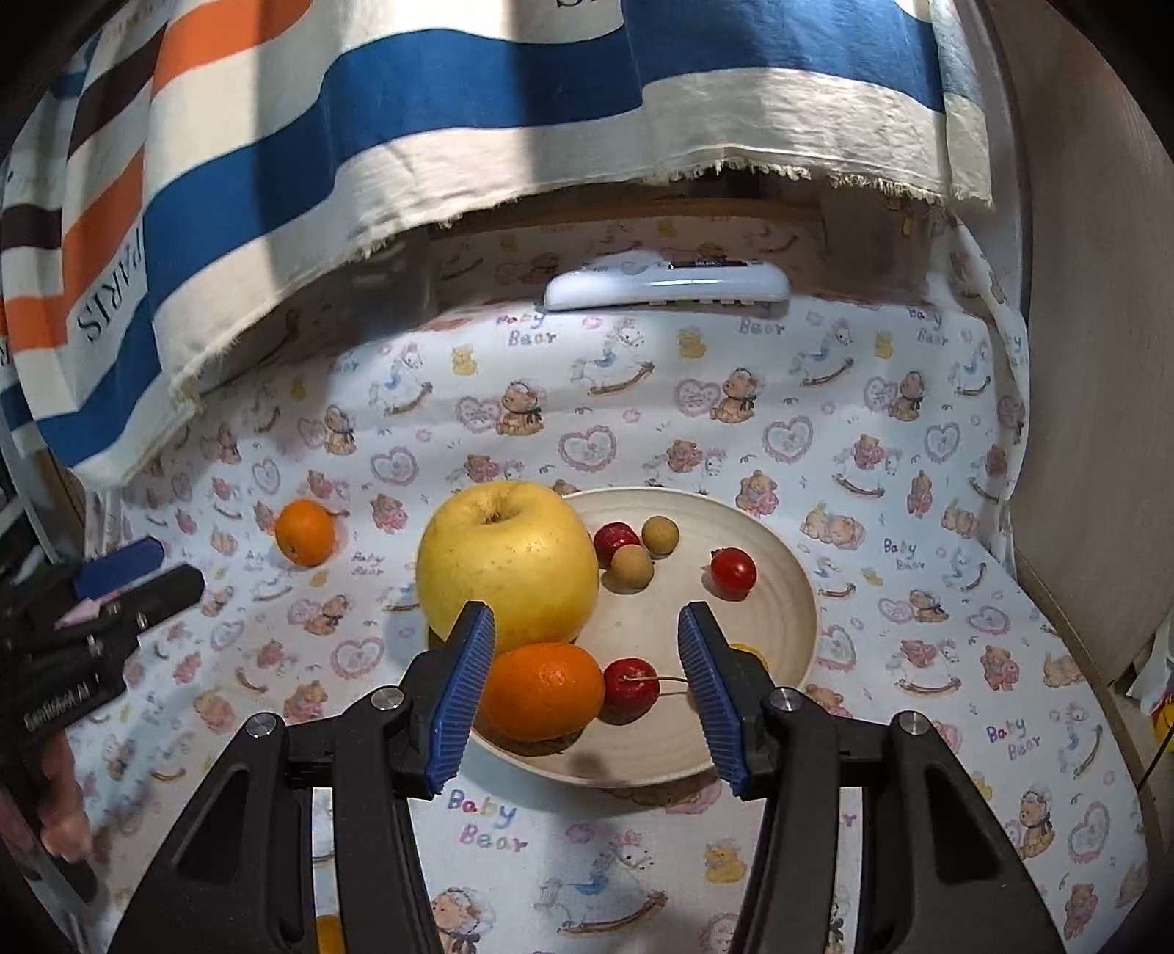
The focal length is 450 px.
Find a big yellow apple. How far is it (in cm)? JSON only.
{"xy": [507, 544], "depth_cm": 17.4}
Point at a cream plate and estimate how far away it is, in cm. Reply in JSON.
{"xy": [662, 746], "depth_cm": 16.5}
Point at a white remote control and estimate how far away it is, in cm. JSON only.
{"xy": [637, 276], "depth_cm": 22.7}
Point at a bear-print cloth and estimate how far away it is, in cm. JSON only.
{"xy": [862, 428], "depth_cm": 26.1}
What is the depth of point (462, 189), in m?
0.176
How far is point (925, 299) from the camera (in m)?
0.242
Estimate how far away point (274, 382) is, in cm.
27.0
